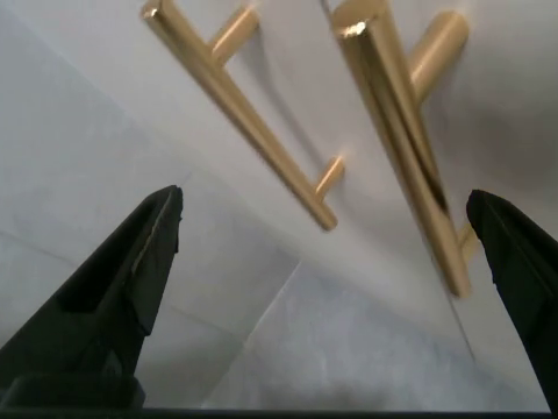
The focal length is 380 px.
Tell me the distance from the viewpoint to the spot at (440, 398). 611 millimetres
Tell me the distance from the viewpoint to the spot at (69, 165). 488 millimetres
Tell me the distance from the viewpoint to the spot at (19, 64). 409 millimetres
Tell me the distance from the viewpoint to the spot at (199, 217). 640 millimetres
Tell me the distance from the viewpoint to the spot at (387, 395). 659 millimetres
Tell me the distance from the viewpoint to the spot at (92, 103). 472 millimetres
